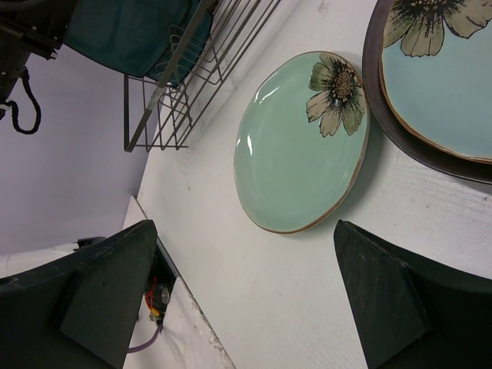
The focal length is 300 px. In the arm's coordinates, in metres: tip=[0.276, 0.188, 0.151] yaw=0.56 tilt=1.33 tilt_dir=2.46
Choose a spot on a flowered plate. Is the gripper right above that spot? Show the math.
Flowered plate: pixel (303, 134)
Going straight down, the gripper lands at: (396, 244)
Offset right in the image ≈ -0.084 m
Offset up in the image ≈ 0.128 m
Image right, in the arm's axes = (cos(yaw), sin(yaw)) = (cos(0.56), sin(0.56)) = (0.847, 0.531)
Image up, in the arm's axes = (-sin(yaw), cos(yaw)) = (-0.531, 0.847)
Move = offset right · image right + offset up · image up = -0.084 · (0.847, 0.531) + 0.128 · (-0.531, 0.847) = (-0.139, 0.064) m
Target = tip + move = (0.276, 0.188) + (-0.139, 0.064) = (0.137, 0.252) m
Length of the move = √((-0.139)² + 0.064²) = 0.153 m
Lined up (within 0.02 m)? 0.153 ≥ 0.02, so no
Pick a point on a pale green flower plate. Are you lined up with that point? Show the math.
Pale green flower plate: pixel (436, 76)
Going straight down, the gripper lands at: (396, 244)
Offset right in the image ≈ 0.057 m
Offset up in the image ≈ 0.110 m
Image right, in the arm's axes = (cos(yaw), sin(yaw)) = (cos(0.56), sin(0.56)) = (0.847, 0.531)
Image up, in the arm's axes = (-sin(yaw), cos(yaw)) = (-0.531, 0.847)
Move = offset right · image right + offset up · image up = 0.057 · (0.847, 0.531) + 0.110 · (-0.531, 0.847) = (-0.010, 0.123) m
Target = tip + move = (0.276, 0.188) + (-0.010, 0.123) = (0.266, 0.311) m
Length of the move = √((-0.010)² + 0.123²) = 0.123 m
Lined up (within 0.02 m)? 0.123 ≥ 0.02, so no
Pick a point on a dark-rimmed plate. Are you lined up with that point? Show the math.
Dark-rimmed plate: pixel (462, 168)
Going straight down, the gripper lands at: (396, 244)
Offset right in the image ≈ 0.062 m
Offset up in the image ≈ 0.038 m
Image right, in the arm's axes = (cos(yaw), sin(yaw)) = (cos(0.56), sin(0.56)) = (0.847, 0.531)
Image up, in the arm's axes = (-sin(yaw), cos(yaw)) = (-0.531, 0.847)
Move = offset right · image right + offset up · image up = 0.062 · (0.847, 0.531) + 0.038 · (-0.531, 0.847) = (0.032, 0.065) m
Target = tip + move = (0.276, 0.188) + (0.032, 0.065) = (0.308, 0.253) m
Length of the move = √(0.032² + 0.065²) = 0.072 m
Lined up (within 0.02 m)? 0.072 ≥ 0.02, so no
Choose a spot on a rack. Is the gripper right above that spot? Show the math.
Rack: pixel (240, 19)
Going straight down, the gripper lands at: (396, 244)
Offset right in the image ≈ -0.194 m
Offset up in the image ≈ 0.379 m
Image right, in the arm's axes = (cos(yaw), sin(yaw)) = (cos(0.56), sin(0.56)) = (0.847, 0.531)
Image up, in the arm's axes = (-sin(yaw), cos(yaw)) = (-0.531, 0.847)
Move = offset right · image right + offset up · image up = -0.194 · (0.847, 0.531) + 0.379 · (-0.531, 0.847) = (-0.366, 0.218) m
Target = tip + move = (0.276, 0.188) + (-0.366, 0.218) = (-0.090, 0.406) m
Length of the move = √((-0.366)² + 0.218²) = 0.426 m
Lined up (within 0.02 m)? 0.426 ≥ 0.02, so no
